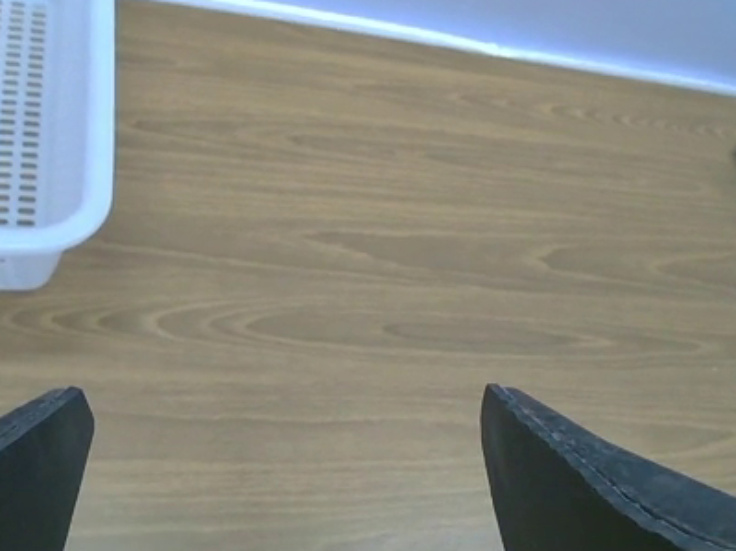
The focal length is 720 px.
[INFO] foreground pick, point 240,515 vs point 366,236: point 240,515
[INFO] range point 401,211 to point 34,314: 10.8 inches
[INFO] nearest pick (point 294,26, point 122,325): point 122,325
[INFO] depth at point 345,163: 22.5 inches
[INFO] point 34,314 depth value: 16.7 inches
